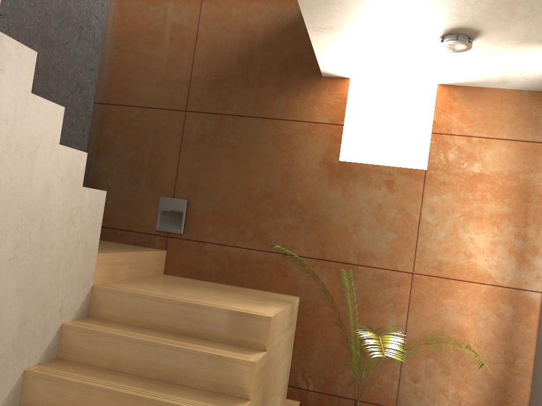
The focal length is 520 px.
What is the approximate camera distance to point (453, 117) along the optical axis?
356cm

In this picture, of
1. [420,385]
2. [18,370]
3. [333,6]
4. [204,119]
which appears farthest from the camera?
[204,119]

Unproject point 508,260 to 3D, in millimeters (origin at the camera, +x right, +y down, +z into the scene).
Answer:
(1558, 375, 3422)

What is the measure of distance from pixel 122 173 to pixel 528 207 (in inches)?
115

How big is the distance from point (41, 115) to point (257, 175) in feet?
5.81

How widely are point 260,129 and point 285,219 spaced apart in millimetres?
693

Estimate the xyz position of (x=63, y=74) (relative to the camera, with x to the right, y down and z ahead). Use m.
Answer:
(-1.50, -0.93, 3.70)

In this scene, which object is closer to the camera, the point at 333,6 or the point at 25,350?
the point at 25,350

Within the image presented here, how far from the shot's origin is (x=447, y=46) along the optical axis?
282cm

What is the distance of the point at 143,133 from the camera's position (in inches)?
158

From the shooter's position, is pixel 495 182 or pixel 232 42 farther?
pixel 232 42

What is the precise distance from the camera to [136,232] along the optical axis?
3964 millimetres

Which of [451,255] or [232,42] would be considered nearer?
[451,255]

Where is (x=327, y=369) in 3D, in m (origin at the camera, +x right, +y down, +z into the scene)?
(0.39, 1.16, 3.60)

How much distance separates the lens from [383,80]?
3667 millimetres

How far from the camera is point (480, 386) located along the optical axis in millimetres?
3400

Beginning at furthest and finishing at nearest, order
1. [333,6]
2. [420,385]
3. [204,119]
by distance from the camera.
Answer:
[204,119], [420,385], [333,6]

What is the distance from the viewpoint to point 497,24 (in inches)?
101

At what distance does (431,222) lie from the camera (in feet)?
11.6

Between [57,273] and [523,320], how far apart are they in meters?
2.85

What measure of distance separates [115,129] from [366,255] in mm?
2167

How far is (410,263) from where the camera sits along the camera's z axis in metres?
3.54

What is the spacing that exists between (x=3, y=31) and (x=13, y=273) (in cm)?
165
